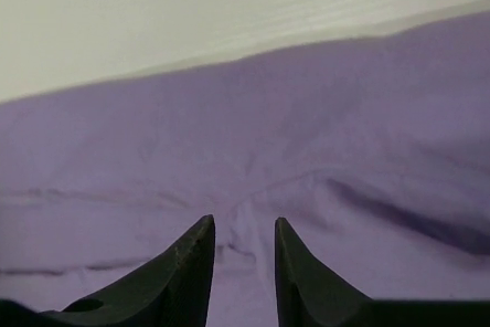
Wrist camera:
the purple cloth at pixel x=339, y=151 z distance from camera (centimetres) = 27.4
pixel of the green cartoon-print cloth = can't see any green cartoon-print cloth
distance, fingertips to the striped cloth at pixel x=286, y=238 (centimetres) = can't see any striped cloth
